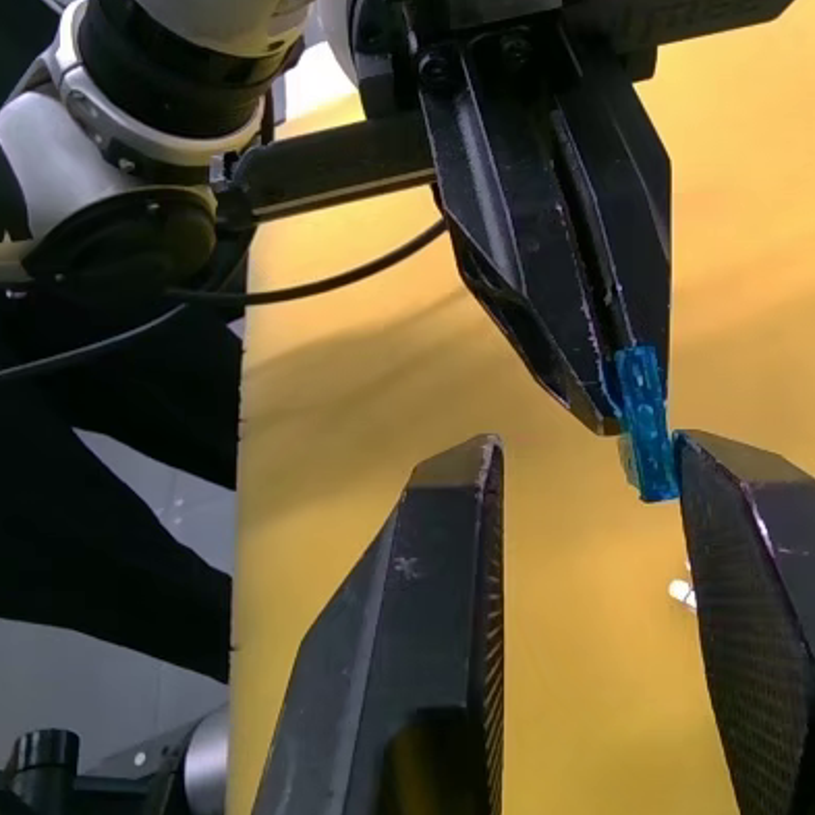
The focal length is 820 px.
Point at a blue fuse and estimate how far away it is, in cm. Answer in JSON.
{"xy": [643, 444], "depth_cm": 9.9}
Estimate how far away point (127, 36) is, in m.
0.240
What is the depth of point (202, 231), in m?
0.304
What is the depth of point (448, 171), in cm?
12.6
